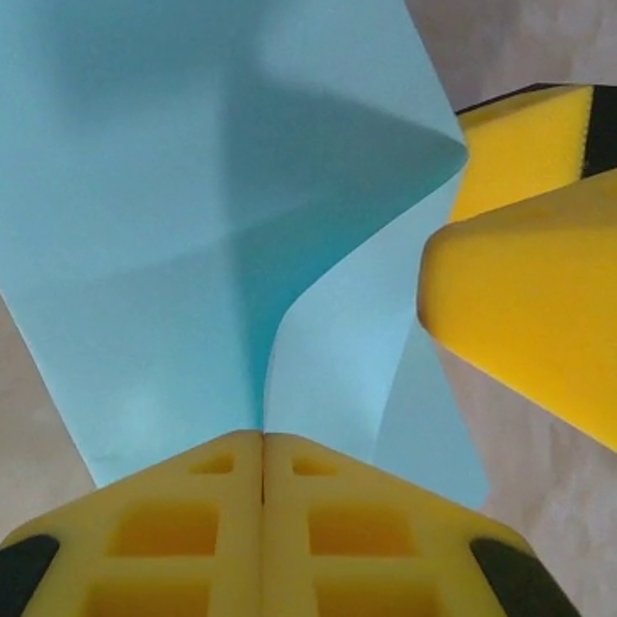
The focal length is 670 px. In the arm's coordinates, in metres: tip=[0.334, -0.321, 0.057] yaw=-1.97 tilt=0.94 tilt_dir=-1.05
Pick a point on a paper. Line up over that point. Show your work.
Paper: pixel (151, 43)
Going straight down, the gripper lands at: (131, 448)
Offset right in the image ≈ -0.007 m, after correcting for the viewing angle (in raw pixels, the point is right of the landing spot)
Offset up in the image ≈ 0.074 m
Image right, in the arm's axes = (cos(yaw), sin(yaw)) = (cos(-1.97), sin(-1.97)) = (-0.389, -0.921)
Image up, in the arm's axes = (-sin(yaw), cos(yaw)) = (0.921, -0.389)
Move = offset right × image right + offset up × image up = -0.007 × (-0.389, -0.921) + 0.074 × (0.921, -0.389) = (0.071, -0.022) m
New position = tip + move = (0.334, -0.321) + (0.071, -0.022) = (0.405, -0.343) m
Distance to move = √(0.071² + (-0.022)²) = 0.074 m
Already lined up (within 0.02 m)? 0.074 ≥ 0.02, so no
